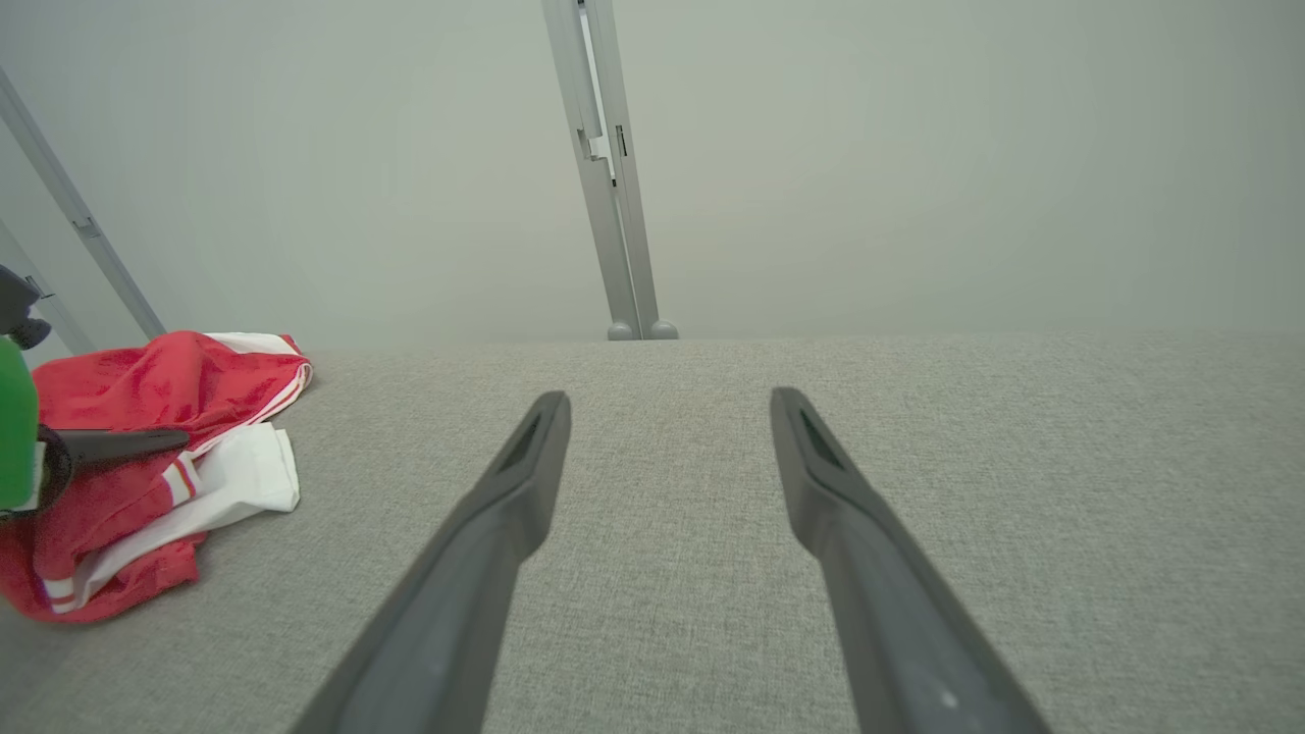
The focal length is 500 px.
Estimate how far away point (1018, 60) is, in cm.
47.9
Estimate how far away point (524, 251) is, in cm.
72.5
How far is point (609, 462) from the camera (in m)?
0.274
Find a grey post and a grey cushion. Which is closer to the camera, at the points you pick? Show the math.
Grey post: pixel (606, 205), depth ≈ 66.1 cm
Grey cushion: pixel (970, 429), depth ≈ 26.0 cm
Compare the depths: 26.0 < 66.1
Closer to the camera: grey cushion
